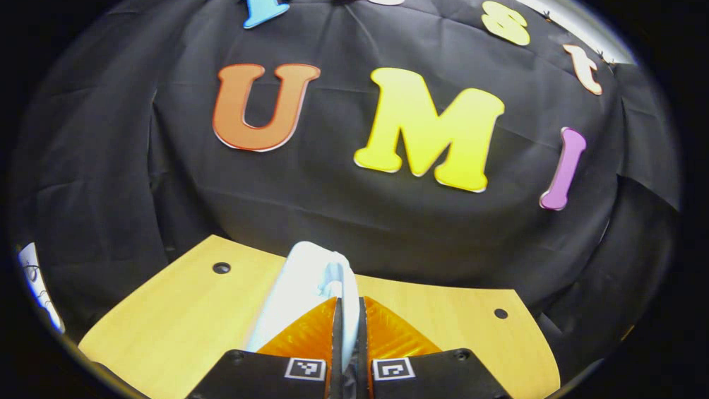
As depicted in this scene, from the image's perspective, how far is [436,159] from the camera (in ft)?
1.621

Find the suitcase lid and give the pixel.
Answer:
[296, 292]

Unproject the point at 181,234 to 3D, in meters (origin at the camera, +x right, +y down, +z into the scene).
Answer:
(-0.628, 0.139, 0.624)

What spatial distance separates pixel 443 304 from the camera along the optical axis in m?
0.518

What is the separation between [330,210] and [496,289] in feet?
2.053

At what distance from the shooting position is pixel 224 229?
2.012 feet

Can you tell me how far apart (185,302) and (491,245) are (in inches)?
32.08

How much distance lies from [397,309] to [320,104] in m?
0.596

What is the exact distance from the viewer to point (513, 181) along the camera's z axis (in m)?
0.484

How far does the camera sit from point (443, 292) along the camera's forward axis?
0.571 meters

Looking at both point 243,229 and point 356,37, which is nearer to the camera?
point 356,37

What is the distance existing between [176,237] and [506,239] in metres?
1.110

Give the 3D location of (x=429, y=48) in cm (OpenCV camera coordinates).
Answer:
(18.5, -42.3, 40.9)

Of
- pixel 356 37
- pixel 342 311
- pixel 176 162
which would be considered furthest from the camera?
pixel 176 162

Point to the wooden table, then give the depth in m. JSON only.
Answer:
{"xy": [186, 320], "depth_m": 0.299}

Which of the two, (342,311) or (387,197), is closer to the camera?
(342,311)

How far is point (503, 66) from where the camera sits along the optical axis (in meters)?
0.392

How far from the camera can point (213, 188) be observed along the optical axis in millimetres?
569

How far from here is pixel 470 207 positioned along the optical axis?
20.48 inches
